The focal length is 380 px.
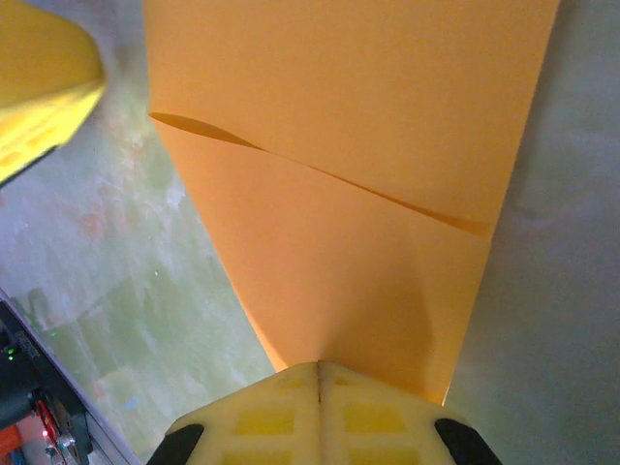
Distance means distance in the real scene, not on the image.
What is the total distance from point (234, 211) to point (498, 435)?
7.6 centimetres

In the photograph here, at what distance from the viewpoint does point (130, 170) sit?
131 millimetres

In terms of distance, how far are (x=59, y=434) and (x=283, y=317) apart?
32.9 cm

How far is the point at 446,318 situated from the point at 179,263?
0.090 metres

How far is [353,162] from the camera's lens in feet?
0.239

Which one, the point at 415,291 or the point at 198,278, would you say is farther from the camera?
the point at 198,278

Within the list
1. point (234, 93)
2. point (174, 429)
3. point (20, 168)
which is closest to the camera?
point (174, 429)

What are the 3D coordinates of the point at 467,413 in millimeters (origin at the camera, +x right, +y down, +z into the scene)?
(30, 35, 72)

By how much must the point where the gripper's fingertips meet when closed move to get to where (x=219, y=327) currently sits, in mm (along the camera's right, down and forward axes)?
(-32, -6, 29)

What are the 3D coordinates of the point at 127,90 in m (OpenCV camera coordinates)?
(-0.059, -0.045, 0.118)

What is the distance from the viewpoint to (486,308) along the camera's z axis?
0.064 metres

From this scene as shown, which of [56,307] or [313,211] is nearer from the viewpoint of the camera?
[313,211]

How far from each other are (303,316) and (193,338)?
0.201 feet

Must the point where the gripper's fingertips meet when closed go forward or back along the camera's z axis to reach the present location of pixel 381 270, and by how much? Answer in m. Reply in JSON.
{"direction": "back", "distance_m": 0.017}

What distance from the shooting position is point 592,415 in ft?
0.190

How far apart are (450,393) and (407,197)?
39 millimetres

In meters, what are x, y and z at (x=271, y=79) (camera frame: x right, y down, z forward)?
(-0.009, -0.033, 0.080)

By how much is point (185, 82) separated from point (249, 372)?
0.086m

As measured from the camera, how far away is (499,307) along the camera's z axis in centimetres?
6.3

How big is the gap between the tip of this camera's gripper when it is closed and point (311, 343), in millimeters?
9

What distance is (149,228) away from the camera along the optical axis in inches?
5.25

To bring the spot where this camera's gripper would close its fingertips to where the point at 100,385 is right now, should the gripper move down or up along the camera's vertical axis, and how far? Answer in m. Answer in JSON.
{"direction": "down", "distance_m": 0.059}

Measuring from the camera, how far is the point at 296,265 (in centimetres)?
9.0

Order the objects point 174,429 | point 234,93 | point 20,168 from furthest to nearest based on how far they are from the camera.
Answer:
point 20,168, point 234,93, point 174,429

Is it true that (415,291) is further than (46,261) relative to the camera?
No

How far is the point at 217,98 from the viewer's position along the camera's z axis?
0.092 meters

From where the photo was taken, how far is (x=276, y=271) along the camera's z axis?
95 millimetres
